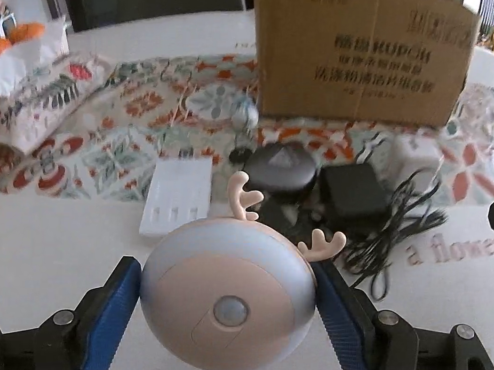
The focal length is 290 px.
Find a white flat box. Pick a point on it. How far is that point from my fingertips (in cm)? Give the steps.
Where the fingertips would meet: pixel (224, 261), depth ≈ 13.1 cm
White flat box: pixel (178, 200), depth ≈ 21.2 cm
Ahead = object depth − fingertip depth = 21.2 − 13.1 = 8.1 cm
Right of the fingertips ≈ -3.4 cm
Down from the fingertips ≈ -2.4 cm
Total distance = √(ahead² + right² + down²) = √(8.1² + (-3.4)² + (-2.4)²) = 9.1 cm
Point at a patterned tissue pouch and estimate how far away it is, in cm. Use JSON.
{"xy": [39, 101], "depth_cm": 28.6}
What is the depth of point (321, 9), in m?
0.198
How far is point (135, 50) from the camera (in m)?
0.484
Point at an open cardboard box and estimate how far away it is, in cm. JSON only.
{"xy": [360, 50], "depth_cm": 22.1}
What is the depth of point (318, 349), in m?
0.148
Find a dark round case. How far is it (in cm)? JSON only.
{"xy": [280, 170], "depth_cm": 21.1}
